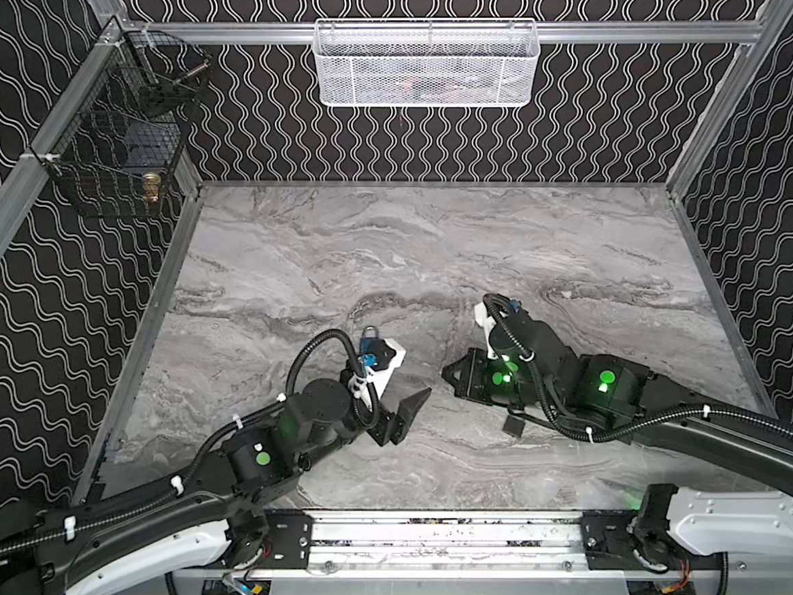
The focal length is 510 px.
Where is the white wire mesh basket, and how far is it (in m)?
(392, 55), 0.605 m
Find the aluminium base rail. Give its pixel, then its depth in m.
(455, 544), 0.769 m
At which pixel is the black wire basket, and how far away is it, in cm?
(132, 109), 101.2 cm
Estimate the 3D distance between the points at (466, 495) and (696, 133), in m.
0.91
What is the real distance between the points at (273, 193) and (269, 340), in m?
0.39
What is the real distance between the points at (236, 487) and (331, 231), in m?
0.65
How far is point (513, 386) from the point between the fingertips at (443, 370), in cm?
15.2
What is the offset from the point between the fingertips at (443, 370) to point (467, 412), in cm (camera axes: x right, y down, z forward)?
5.2, 10.8, 13.6
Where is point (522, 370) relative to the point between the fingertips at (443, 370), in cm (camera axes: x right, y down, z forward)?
7.5, -4.8, -18.8
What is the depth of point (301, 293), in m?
1.03
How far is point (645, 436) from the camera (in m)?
0.50
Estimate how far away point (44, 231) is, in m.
0.74
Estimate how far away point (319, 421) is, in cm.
56.5
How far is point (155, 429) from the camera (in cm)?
86.9
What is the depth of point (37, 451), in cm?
75.2
